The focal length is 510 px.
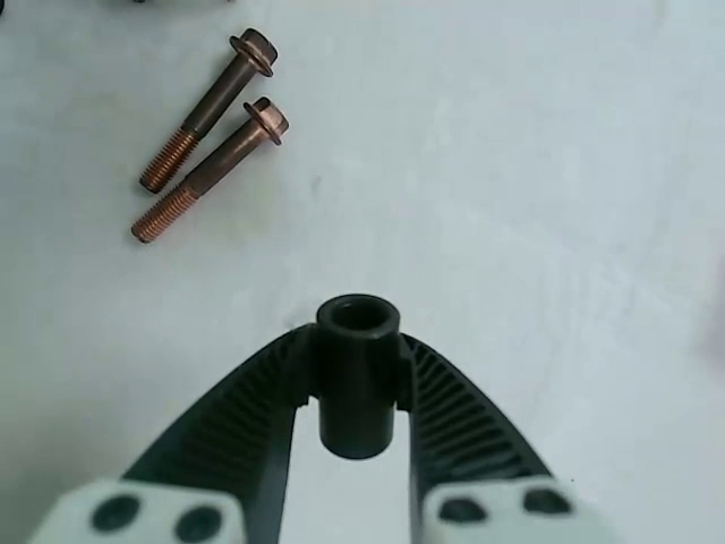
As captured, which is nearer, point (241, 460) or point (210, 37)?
point (241, 460)

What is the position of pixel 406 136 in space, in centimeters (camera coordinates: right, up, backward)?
(1.4, 5.8, -21.9)

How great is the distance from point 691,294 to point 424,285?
0.12 meters

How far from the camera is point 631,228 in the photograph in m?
0.23

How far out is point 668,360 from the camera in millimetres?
234

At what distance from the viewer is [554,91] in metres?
0.23

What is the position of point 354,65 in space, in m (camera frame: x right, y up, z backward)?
(-0.008, 0.088, -0.217)

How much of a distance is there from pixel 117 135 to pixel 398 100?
0.378 ft

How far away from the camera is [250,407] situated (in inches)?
4.07

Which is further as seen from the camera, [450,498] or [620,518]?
[620,518]

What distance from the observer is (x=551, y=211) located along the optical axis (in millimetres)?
226

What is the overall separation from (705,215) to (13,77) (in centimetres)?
30.2

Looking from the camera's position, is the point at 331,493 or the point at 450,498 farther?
the point at 331,493

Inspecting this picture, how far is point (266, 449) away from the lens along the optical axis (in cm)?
9.2

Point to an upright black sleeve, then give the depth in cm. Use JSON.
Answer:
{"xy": [357, 391], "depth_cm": 12.7}

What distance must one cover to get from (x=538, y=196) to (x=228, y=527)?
7.62 inches

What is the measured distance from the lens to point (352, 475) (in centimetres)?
21.4

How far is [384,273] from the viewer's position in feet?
0.71
